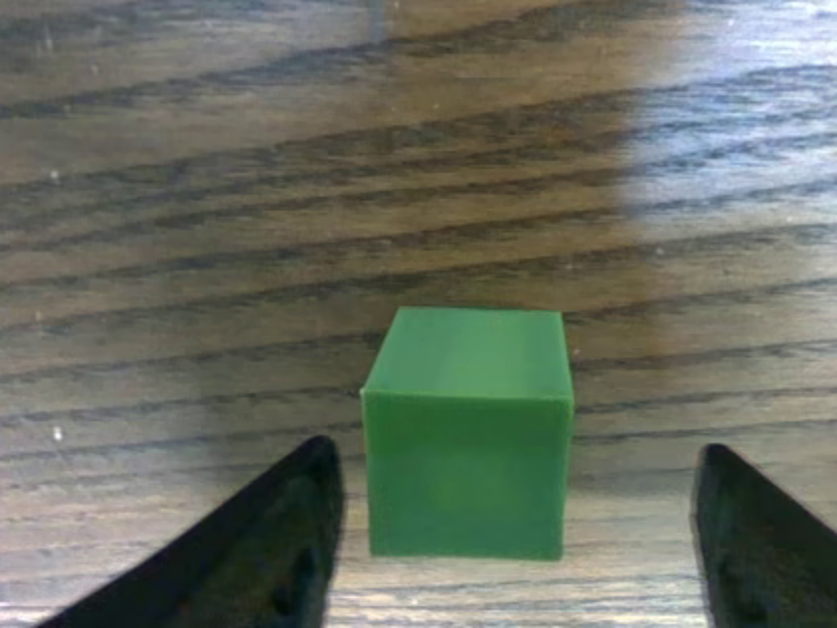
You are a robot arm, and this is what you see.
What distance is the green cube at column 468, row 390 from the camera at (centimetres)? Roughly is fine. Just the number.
8
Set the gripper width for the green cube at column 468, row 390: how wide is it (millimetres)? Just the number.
26
